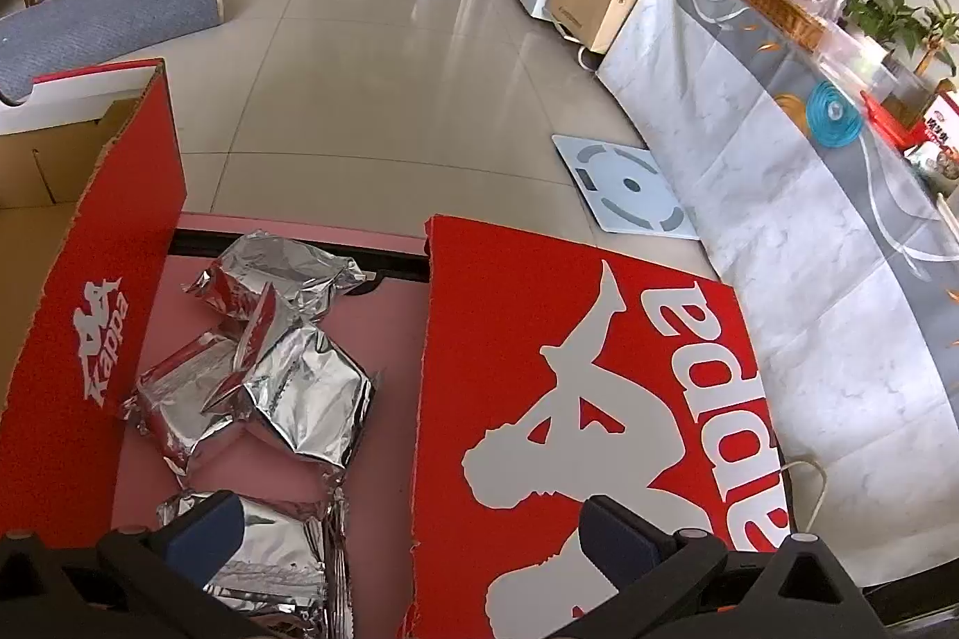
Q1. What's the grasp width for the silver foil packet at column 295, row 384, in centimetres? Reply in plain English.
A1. It's about 7.0 centimetres across.

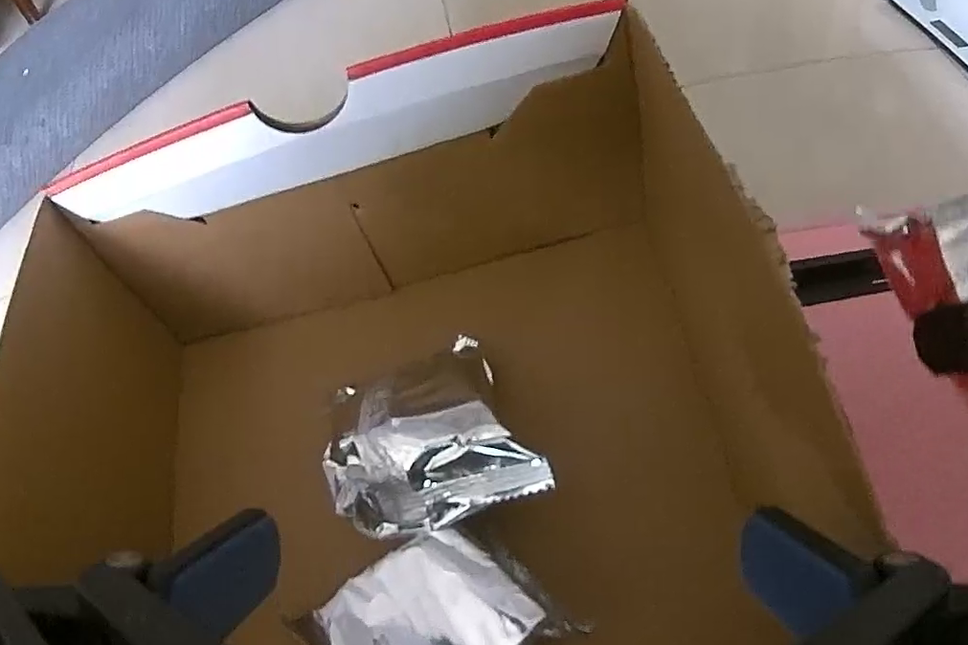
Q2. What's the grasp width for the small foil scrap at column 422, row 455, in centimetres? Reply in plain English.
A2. It's about 5.8 centimetres across.

